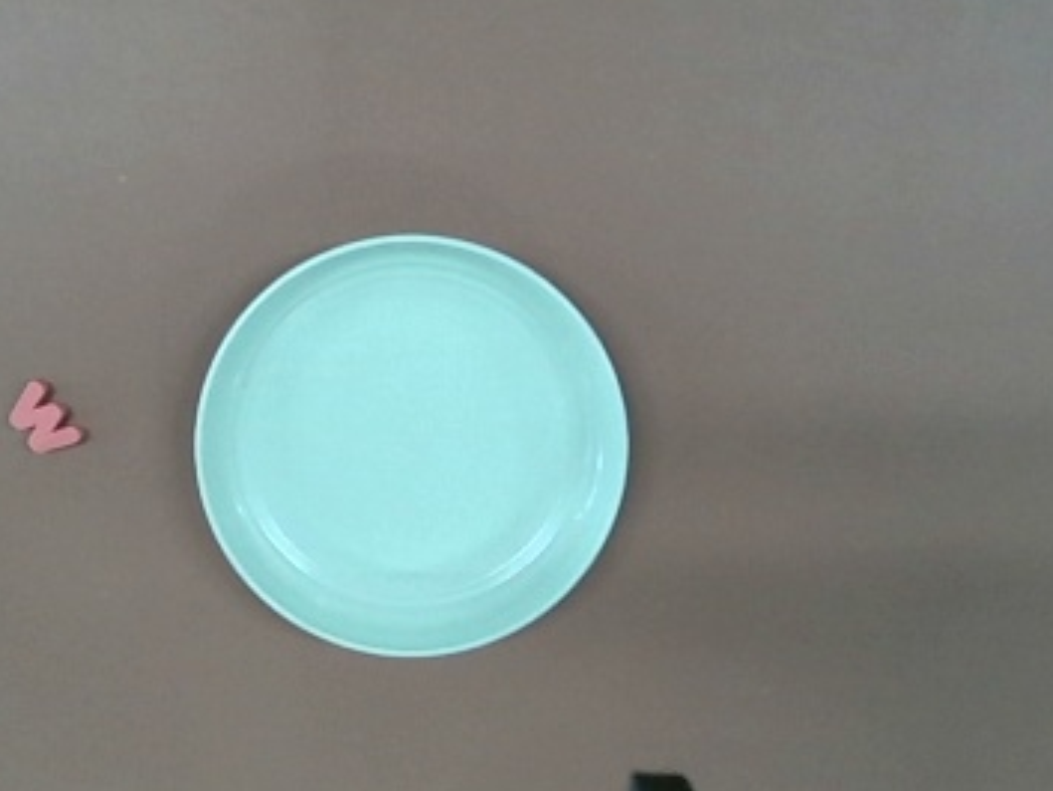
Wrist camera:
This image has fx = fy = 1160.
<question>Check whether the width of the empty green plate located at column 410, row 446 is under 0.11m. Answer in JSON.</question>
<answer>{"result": false}</answer>
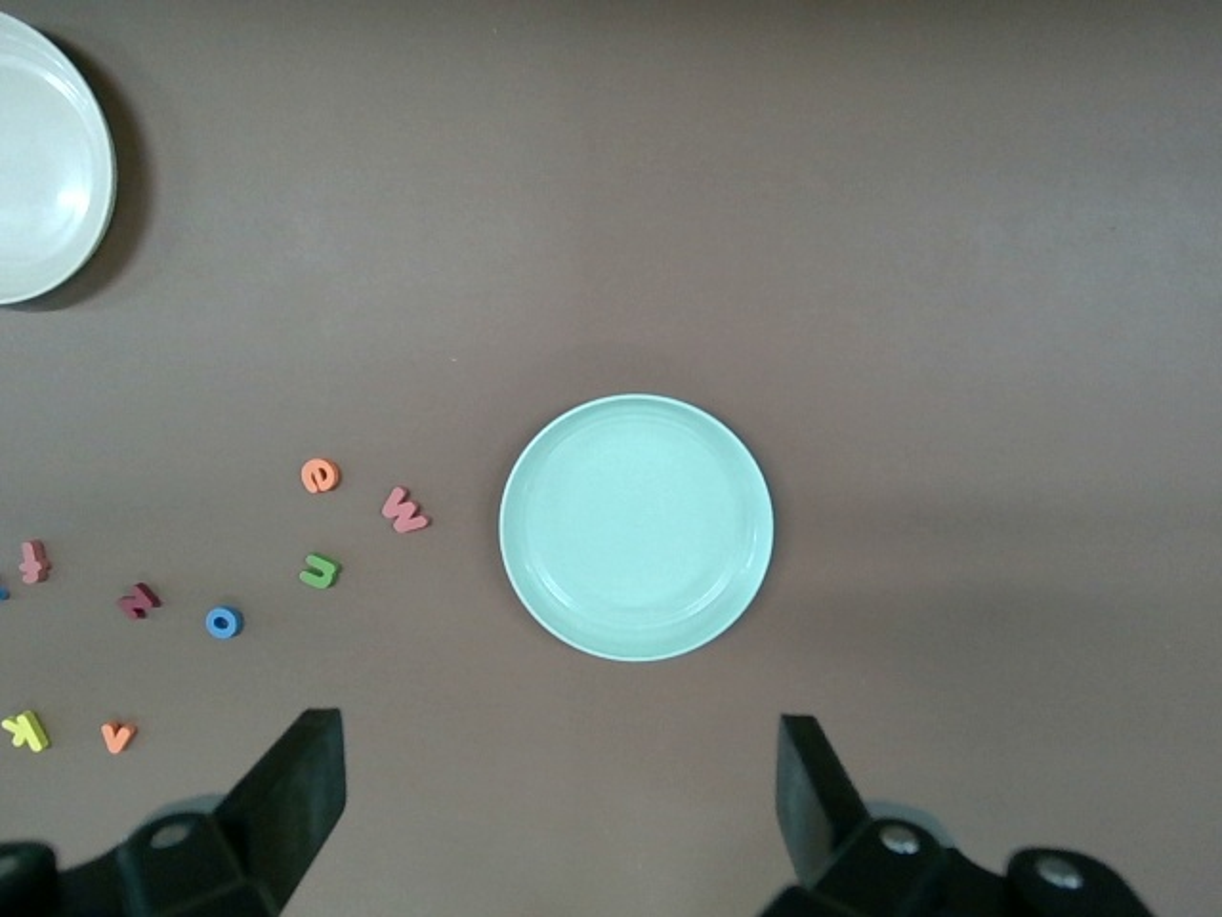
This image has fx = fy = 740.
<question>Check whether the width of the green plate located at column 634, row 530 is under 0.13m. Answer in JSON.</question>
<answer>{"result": false}</answer>
